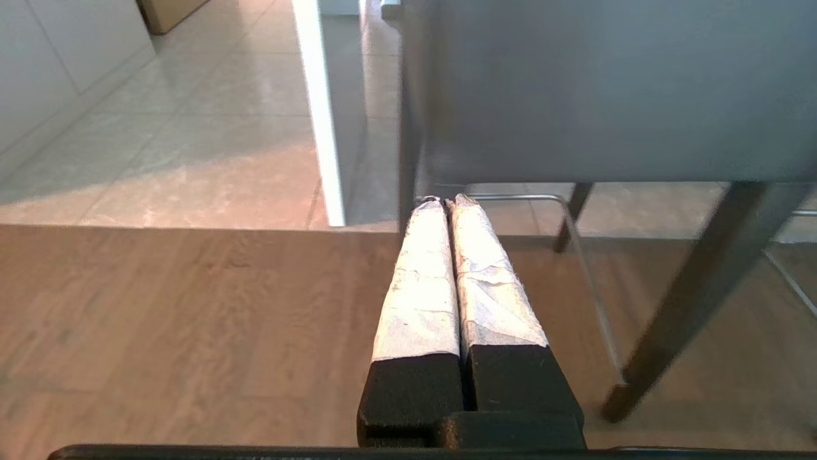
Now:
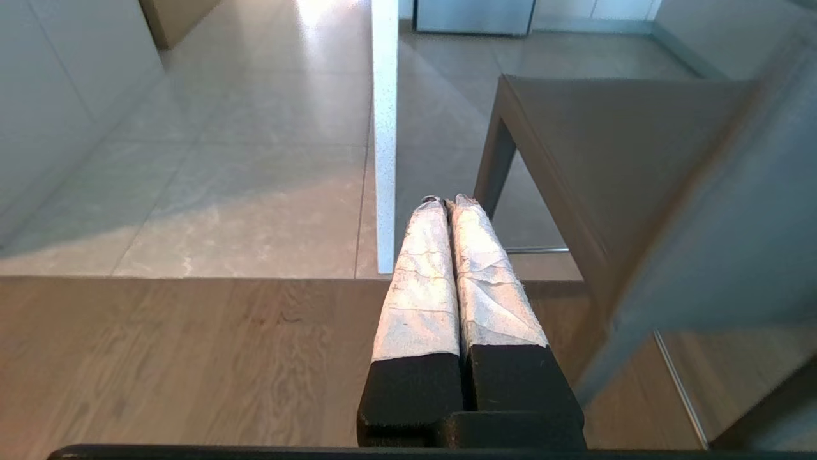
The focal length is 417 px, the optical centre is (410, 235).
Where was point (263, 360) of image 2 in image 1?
[206, 298]
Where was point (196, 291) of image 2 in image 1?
[153, 239]
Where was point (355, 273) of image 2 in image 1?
[307, 226]
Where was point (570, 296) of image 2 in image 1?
[519, 249]
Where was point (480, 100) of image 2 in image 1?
hidden
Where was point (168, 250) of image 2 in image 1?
[132, 203]
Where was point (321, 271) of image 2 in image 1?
[275, 224]
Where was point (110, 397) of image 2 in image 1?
[58, 327]
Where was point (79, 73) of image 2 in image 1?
[63, 46]
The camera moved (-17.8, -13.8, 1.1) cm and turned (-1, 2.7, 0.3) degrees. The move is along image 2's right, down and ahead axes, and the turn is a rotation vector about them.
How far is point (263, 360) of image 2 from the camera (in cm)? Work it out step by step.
Same point in image 1: (206, 298)
Lens distortion: small
With the camera's turn undone = (206, 298) rotated by (1, -2.7, -0.3) degrees = (182, 293)
Shift in x = 182 - 263 = -81 px
Pixels from centre = 182 - 410 = -228 px
Depth = (focal length * move right - pixels from centre * move ahead) / shift = (417 * (-17.8) - (-228) * 1.1) / (-81) = (-7422.6 - (-250.8)) / (-81) = -7171.8 / (-81) = 88.5 cm
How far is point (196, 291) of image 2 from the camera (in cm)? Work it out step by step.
Same point in image 1: (153, 239)
Lens distortion: small
With the camera's turn undone = (153, 239) rotated by (1, -2.7, -0.3) degrees = (125, 233)
Shift in x = 125 - 196 = -71 px
Pixels from centre = 125 - 410 = -285 px
Depth = (focal length * move right - pixels from centre * move ahead) / shift = (417 * (-17.8) - (-285) * 1.1) / (-71) = (-7422.6 - (-313.5)) / (-71) = -7109.1 / (-71) = 100.1 cm
